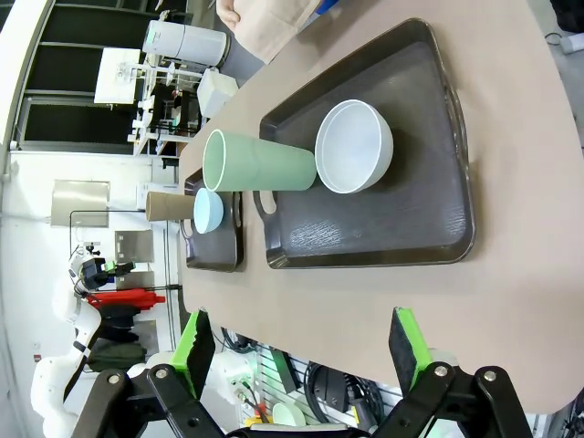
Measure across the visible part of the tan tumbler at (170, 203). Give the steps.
Real size ≈ 7.2 cm
Endpoints: (170, 193), (170, 219)
Apparent size = 219 - 193 = 26 px
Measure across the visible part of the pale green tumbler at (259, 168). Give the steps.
Real size ≈ 7.4 cm
Endpoints: (259, 139), (259, 190)
Apparent size = 190 - 139 = 51 px
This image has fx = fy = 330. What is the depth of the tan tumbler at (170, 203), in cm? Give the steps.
Distance from the camera = focal length · real size / apparent size = 330 · 7.2 / 26 = 91.4 cm
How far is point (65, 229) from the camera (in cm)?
331.2
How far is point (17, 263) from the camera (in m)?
2.947
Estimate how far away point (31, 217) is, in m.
3.067
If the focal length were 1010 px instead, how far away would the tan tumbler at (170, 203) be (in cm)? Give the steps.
Distance from the camera = focal length · real size / apparent size = 1010 · 7.2 / 26 = 279.7 cm
